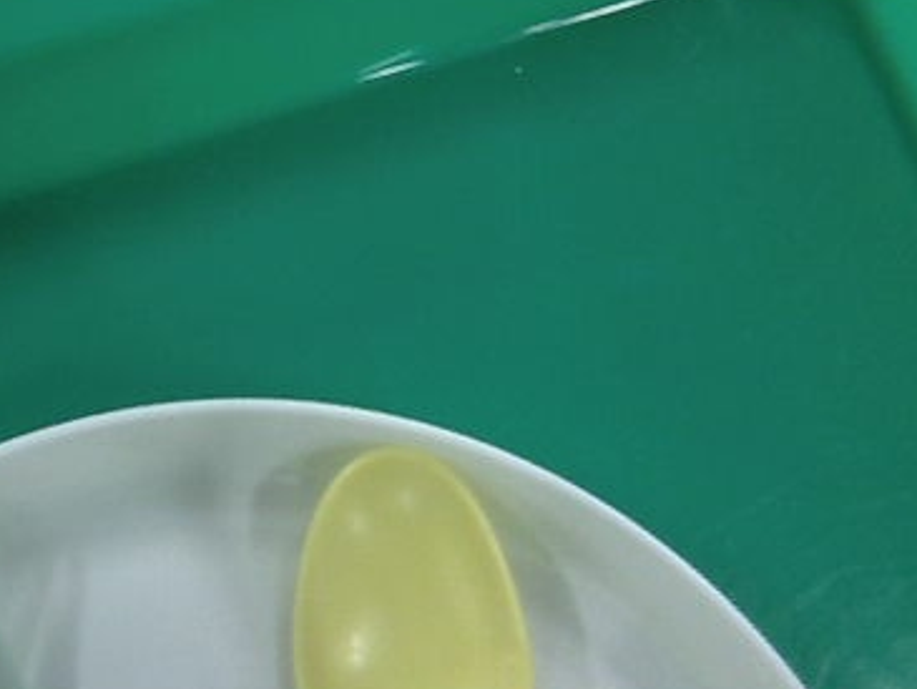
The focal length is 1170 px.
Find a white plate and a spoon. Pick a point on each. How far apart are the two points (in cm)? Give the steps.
White plate: at (672, 685), depth ≈ 16.9 cm
Spoon: at (415, 665), depth ≈ 16.1 cm
Offset across the image ≈ 3.8 cm
Depth offset = 16.9 - 16.1 = 0.8 cm
Distance = √(offset across the image² + depth offset²) = √(3.8² + 0.8²) = 3.9 cm
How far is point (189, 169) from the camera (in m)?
0.184
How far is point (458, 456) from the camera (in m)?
0.164
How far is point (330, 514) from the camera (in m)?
0.164
